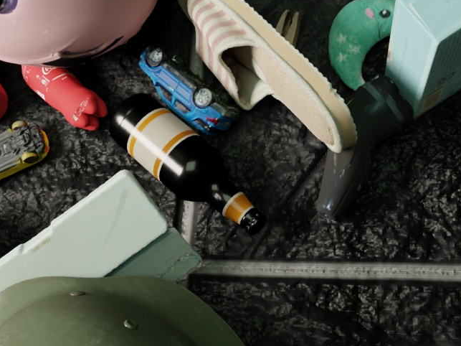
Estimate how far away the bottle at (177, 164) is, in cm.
63.4
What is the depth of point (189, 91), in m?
0.645
